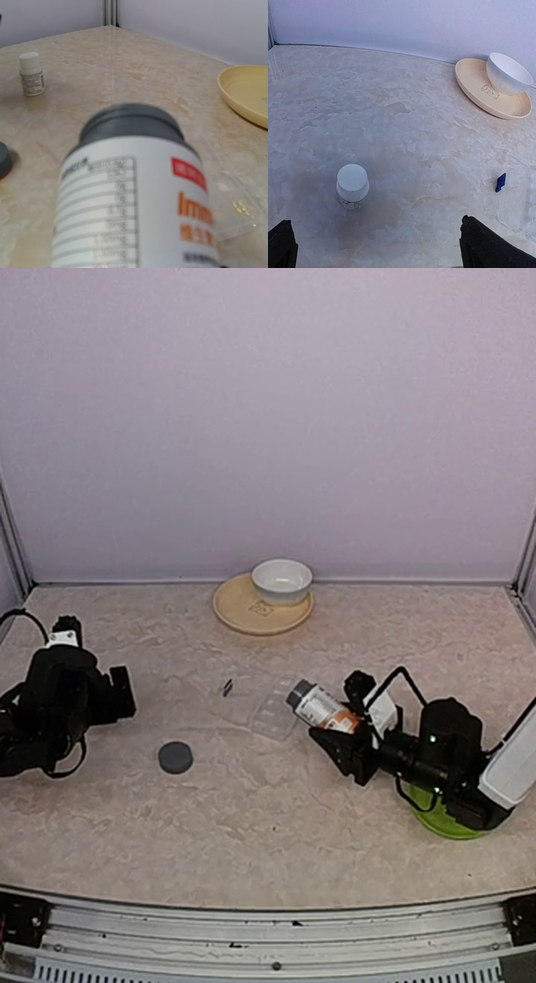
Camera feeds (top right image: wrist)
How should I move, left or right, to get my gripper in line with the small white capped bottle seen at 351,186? Going by the photo, left.
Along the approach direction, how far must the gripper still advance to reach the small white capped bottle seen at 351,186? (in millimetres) 73 mm or so.
